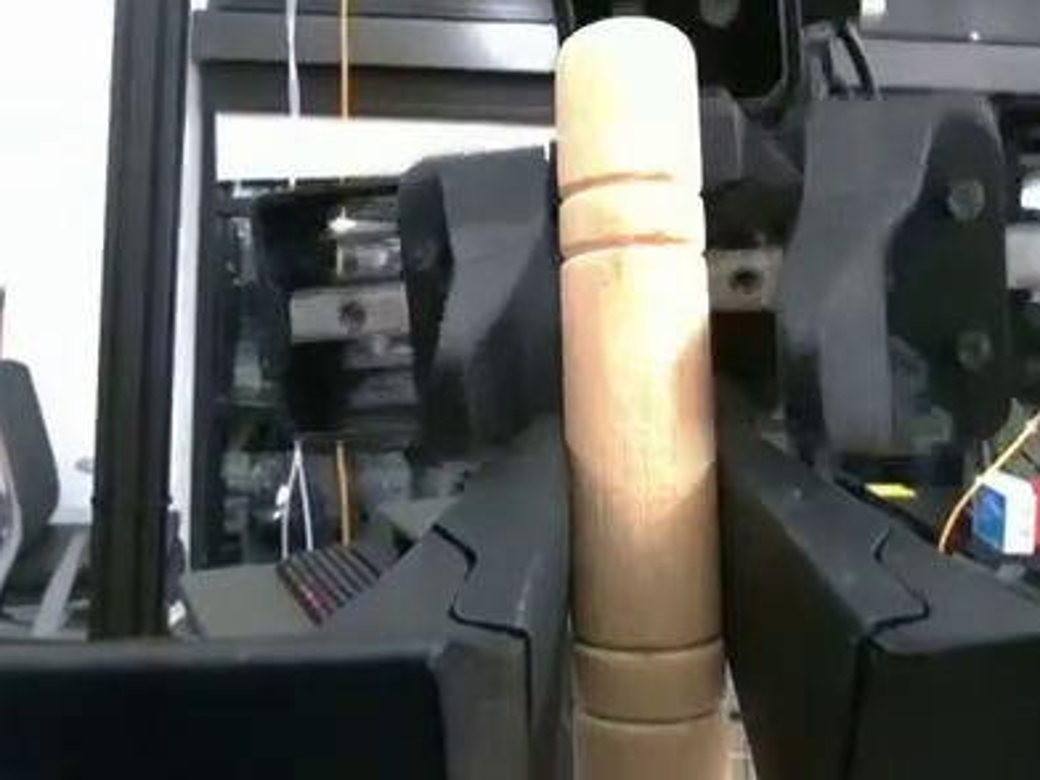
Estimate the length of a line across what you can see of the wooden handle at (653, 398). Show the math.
Actual size ≈ 1.6 cm
Opposite edges: (567, 403), (710, 396)
Size in the image = √((710 - 567)² + (403 - 396)²) = 143 px
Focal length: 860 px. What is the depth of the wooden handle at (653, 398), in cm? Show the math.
Distance from the camera = focal length · actual size / size in the image = 860 · 1.6 / 143 = 9.6 cm
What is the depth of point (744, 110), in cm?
17.8
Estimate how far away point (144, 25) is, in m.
0.51
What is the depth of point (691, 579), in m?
0.09
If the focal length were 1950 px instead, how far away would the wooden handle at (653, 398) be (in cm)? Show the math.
Distance from the camera = focal length · actual size / size in the image = 1950 · 1.6 / 143 = 21.8 cm
